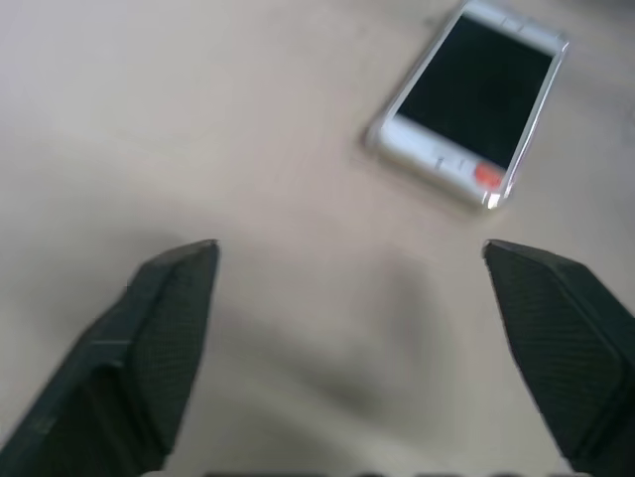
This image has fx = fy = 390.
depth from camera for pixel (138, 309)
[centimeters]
6.4 cm
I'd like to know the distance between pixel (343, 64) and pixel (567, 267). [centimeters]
13.6 cm
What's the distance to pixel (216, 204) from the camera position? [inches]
5.2 in
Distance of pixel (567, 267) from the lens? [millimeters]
73 mm
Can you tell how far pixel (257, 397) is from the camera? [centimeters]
10.5 cm
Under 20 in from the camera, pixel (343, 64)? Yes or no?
Yes
